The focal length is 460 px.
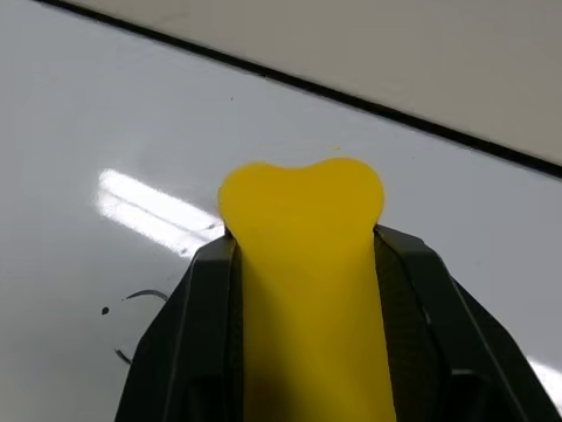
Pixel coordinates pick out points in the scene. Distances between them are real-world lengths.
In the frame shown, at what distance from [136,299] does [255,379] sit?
64 millimetres

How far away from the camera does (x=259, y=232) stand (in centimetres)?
9.9

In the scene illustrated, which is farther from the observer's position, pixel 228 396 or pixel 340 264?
pixel 340 264

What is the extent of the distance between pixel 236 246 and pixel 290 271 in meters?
0.012

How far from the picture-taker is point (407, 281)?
7.6cm

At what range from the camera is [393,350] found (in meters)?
0.085

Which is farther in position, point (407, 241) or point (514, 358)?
point (407, 241)

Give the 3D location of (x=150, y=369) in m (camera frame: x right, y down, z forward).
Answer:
(-0.018, 0.022, 0.064)

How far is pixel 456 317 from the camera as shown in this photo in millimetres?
69

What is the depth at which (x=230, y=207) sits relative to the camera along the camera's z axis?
10.2 centimetres

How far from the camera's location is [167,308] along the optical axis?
0.074 meters

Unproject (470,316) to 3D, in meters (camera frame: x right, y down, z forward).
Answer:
(0.028, 0.016, 0.070)

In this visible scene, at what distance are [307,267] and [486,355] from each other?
0.039 metres

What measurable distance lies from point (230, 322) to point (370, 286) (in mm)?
35

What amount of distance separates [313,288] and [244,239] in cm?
1.8

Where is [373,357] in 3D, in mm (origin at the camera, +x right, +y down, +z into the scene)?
(18, 28, 89)

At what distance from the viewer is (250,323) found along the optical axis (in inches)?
3.60

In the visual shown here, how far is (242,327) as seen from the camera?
8.5 centimetres

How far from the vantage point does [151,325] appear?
0.071 meters
